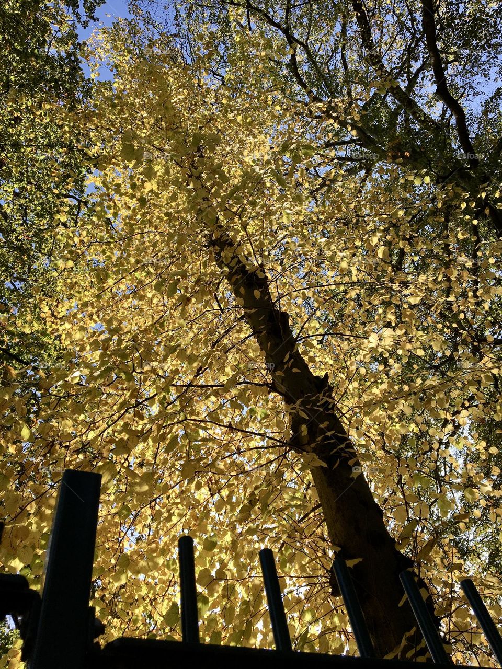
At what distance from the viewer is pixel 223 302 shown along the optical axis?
516 cm

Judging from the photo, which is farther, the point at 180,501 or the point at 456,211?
the point at 456,211

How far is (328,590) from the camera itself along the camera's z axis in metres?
3.13

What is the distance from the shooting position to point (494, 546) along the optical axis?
8.83 metres

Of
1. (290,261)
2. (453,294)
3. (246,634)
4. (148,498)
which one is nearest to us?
(246,634)

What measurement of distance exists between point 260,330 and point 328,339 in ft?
8.09

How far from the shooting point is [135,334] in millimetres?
3930

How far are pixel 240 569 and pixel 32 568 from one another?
134cm

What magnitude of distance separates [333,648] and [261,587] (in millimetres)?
975

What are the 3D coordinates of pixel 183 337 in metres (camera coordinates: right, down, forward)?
(-0.77, 0.03, 4.71)

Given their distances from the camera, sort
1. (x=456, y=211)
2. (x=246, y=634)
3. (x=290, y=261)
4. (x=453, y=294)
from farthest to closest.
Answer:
(x=456, y=211) > (x=453, y=294) > (x=290, y=261) > (x=246, y=634)

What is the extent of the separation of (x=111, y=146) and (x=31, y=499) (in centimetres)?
607

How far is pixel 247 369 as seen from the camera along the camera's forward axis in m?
3.32

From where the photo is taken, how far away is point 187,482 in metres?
3.18

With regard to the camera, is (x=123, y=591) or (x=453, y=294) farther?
(x=453, y=294)

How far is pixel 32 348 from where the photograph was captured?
851 centimetres

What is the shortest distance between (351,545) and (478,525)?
7440 millimetres

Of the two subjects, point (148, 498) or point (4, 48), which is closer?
point (148, 498)

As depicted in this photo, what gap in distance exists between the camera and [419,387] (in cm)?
332

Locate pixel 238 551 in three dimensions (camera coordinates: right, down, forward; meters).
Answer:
(-0.09, 1.58, 2.99)

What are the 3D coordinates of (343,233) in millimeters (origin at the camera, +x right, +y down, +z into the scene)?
(974, -1056, 4328)

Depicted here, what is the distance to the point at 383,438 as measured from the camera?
165 inches

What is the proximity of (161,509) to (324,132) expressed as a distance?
319 inches
